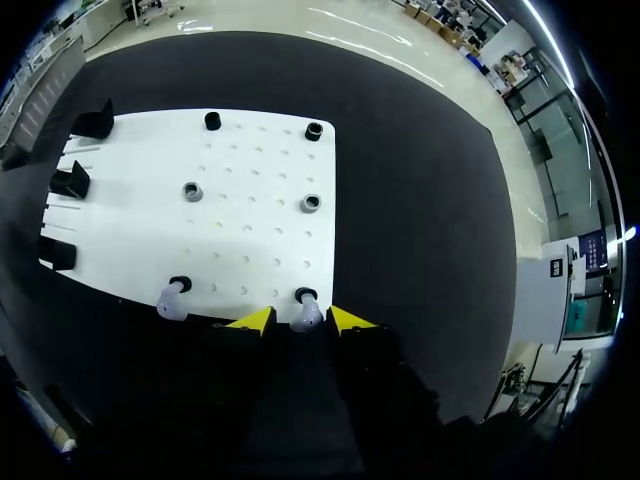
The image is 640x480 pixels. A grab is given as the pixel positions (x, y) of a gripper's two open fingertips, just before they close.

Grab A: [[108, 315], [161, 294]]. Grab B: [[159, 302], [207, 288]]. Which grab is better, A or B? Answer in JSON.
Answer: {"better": "B", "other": "misses"}

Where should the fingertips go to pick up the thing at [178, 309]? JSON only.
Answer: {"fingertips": [[149, 311], [218, 278]]}

